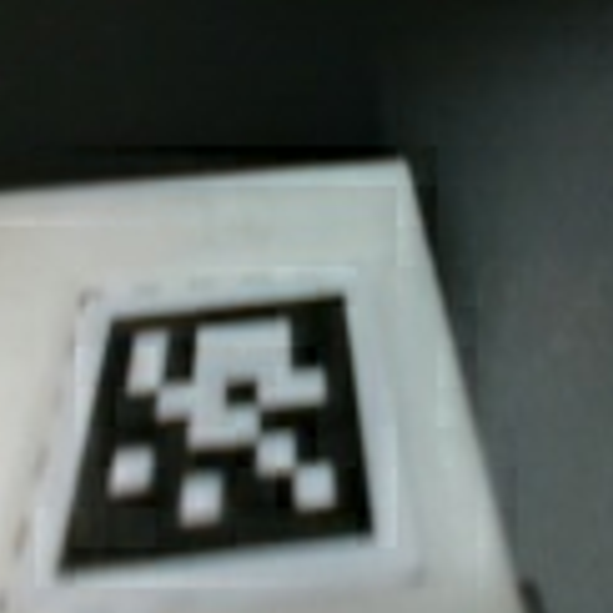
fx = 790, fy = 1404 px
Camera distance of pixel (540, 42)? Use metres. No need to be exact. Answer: 0.08
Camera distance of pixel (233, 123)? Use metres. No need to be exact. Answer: 0.08
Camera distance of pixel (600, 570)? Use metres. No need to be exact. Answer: 0.10
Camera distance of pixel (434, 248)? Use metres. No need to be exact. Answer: 0.09
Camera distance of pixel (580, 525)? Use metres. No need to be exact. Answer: 0.10
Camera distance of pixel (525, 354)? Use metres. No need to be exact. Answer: 0.09
